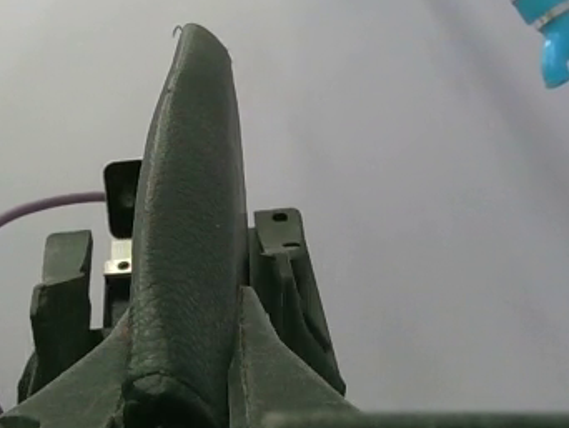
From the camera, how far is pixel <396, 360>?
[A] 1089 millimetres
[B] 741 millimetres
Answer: B
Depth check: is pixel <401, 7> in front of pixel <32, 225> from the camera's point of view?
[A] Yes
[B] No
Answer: B
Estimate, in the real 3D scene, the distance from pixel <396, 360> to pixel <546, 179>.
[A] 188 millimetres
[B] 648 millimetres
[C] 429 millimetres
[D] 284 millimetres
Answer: D
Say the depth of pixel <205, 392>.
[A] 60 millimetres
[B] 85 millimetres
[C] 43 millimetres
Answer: B
